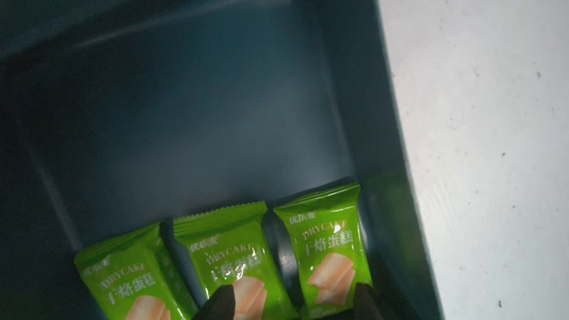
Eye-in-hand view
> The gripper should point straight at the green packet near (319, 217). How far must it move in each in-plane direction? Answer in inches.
1 inch to the right / 0 inches up
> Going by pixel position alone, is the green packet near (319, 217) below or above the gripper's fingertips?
above
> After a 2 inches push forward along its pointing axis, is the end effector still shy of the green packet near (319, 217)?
no
